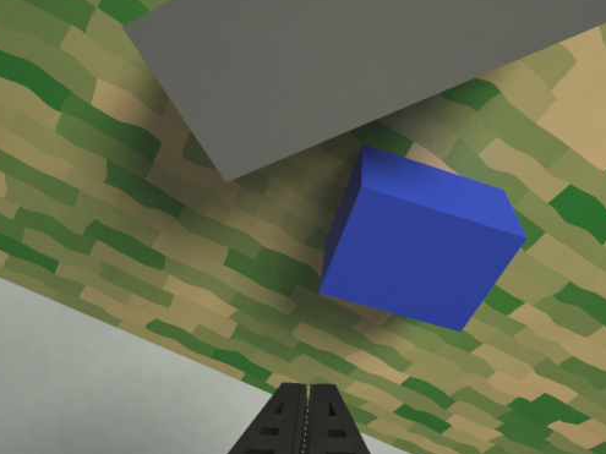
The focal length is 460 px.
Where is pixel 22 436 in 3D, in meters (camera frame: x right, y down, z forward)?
(-0.171, 0.129, 0.292)

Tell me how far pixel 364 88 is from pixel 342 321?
12.6 centimetres

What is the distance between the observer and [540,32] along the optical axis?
9.4cm

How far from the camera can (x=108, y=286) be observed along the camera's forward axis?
210 mm

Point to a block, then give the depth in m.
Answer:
[418,240], 0.141 m

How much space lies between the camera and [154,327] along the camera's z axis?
0.222 metres

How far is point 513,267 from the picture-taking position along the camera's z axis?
179 mm

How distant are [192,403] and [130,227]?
0.382 feet

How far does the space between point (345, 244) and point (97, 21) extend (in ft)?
0.331

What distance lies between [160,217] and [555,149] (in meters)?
0.146

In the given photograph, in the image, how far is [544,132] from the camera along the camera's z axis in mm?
148

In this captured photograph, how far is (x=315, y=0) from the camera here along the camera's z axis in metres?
0.096

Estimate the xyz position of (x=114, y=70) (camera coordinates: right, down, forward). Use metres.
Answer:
(-0.060, -0.050, 0.155)

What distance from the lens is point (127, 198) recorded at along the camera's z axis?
182 mm

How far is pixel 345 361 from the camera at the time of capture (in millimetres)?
221
